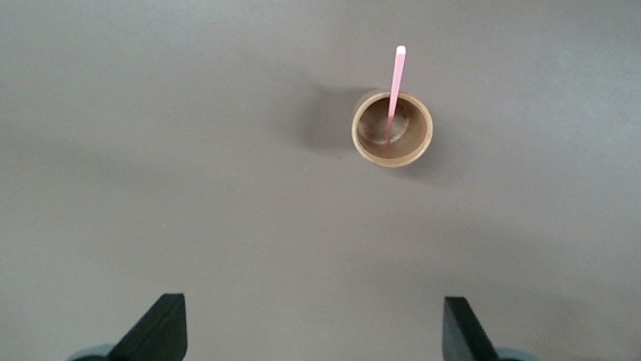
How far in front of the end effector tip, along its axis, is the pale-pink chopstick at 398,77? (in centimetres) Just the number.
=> 24.9
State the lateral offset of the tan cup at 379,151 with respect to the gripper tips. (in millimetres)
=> right: 51
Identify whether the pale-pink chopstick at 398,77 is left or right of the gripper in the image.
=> right
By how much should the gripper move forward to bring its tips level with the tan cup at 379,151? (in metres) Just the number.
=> 0.354
